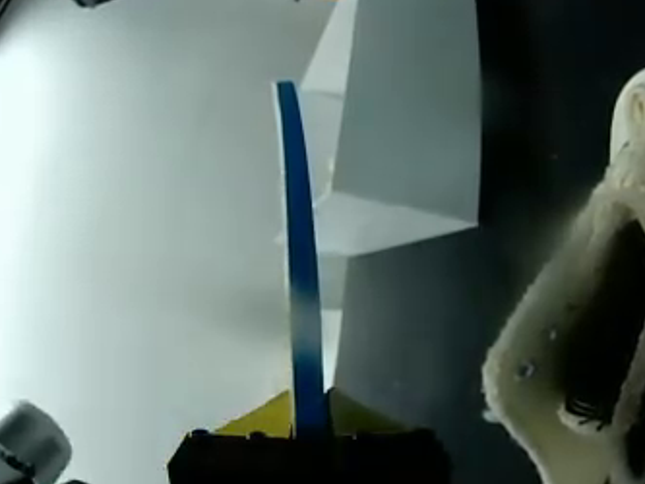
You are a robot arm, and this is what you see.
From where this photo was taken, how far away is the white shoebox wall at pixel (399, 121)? 1.1 feet.
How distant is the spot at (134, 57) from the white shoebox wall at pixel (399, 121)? 5.4 feet.
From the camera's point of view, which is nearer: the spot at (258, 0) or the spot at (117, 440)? The spot at (117, 440).
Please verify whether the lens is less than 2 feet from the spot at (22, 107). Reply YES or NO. NO.
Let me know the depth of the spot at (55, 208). 4.6 feet.
